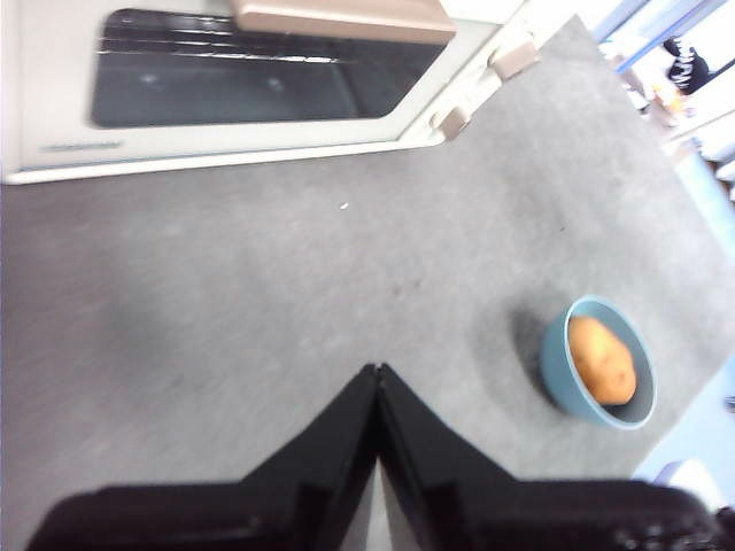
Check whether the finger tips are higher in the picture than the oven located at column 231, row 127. Nope
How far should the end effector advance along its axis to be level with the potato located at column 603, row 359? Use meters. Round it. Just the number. 0.30
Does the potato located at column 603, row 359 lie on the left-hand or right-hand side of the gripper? right
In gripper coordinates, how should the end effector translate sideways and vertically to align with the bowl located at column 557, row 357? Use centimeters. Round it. right: 16 and down: 15
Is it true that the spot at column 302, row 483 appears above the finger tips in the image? Nope
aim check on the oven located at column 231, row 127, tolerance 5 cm Nope
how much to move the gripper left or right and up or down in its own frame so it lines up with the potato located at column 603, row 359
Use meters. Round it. right: 0.20 and down: 0.16
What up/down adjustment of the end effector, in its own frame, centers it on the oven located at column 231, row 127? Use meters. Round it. up: 0.04
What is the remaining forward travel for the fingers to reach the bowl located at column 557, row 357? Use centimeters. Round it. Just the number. 30
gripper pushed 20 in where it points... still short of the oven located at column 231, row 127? Nope
